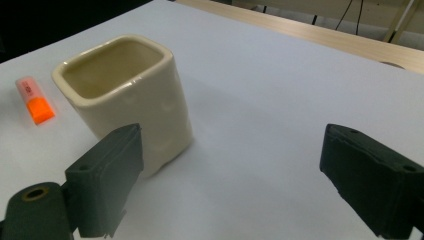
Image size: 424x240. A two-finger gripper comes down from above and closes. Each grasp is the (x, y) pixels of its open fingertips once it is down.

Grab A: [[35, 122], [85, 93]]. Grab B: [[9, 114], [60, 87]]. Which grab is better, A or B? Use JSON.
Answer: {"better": "B", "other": "off_balance"}

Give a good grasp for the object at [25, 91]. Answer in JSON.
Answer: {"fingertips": [[19, 108], [52, 92]]}

